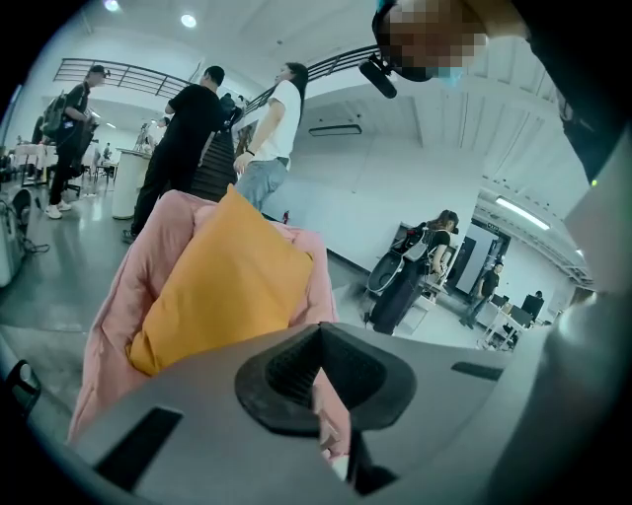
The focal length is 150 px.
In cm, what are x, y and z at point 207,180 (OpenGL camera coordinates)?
(-204.4, 133.7, -233.7)

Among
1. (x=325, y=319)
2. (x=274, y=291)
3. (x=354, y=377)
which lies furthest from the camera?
(x=325, y=319)

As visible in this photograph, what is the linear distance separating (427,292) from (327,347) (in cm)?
199.4

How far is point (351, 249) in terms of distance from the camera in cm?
268.2

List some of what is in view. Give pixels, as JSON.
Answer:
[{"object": "chair", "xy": [163, 237]}]

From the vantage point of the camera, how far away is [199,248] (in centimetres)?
27.3

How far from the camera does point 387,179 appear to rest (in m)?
2.29

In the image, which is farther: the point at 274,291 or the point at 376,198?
the point at 376,198

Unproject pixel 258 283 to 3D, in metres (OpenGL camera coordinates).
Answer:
(-0.138, -0.081, -0.345)

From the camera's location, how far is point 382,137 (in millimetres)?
2293

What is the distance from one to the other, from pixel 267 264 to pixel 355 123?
10.635 feet

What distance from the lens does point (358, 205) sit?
102.37 inches

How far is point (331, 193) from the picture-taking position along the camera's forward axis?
9.710 ft

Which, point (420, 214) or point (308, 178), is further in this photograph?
point (308, 178)

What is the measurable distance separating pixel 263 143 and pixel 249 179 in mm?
209

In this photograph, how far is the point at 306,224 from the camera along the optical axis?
131.14 inches

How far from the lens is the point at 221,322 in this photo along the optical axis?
0.27m

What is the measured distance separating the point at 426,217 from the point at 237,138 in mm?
5052
